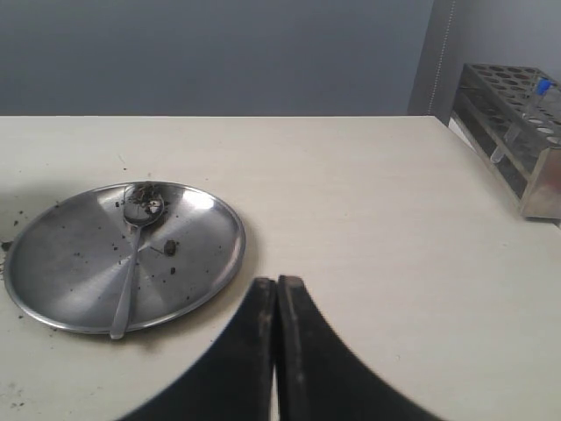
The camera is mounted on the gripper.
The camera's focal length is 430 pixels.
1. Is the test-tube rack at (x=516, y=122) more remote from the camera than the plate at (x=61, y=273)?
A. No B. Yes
B
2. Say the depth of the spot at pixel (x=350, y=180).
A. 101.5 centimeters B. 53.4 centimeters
B
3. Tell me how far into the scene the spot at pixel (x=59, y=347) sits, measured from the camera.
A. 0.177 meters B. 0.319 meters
B
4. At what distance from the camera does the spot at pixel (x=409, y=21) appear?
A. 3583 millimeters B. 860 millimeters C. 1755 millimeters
B
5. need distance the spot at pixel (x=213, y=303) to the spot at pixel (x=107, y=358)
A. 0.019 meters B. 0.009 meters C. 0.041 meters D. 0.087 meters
D
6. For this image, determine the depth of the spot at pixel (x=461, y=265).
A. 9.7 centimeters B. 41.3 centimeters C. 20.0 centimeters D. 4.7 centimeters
B
